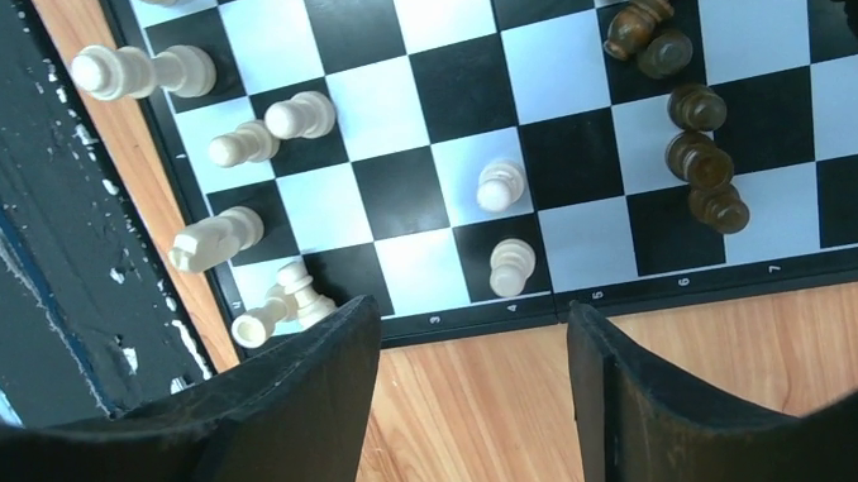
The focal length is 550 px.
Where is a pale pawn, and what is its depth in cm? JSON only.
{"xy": [113, 72], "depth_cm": 15.7}
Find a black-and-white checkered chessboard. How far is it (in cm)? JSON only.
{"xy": [444, 34], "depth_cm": 18.4}
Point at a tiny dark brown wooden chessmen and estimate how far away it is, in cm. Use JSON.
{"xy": [697, 106], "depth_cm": 15.7}
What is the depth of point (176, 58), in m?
0.184
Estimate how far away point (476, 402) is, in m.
0.247
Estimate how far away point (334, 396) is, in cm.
10.2
